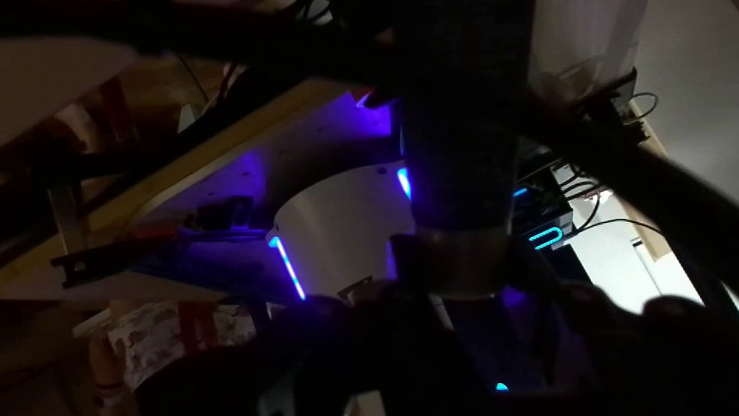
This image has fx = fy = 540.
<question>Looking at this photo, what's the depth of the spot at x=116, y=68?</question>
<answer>about 15.5 inches</answer>
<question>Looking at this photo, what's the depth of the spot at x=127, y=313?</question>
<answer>about 53.5 inches</answer>
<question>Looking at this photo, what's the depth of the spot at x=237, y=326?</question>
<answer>about 55.7 inches</answer>
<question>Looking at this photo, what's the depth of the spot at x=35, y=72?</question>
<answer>about 14.3 inches</answer>
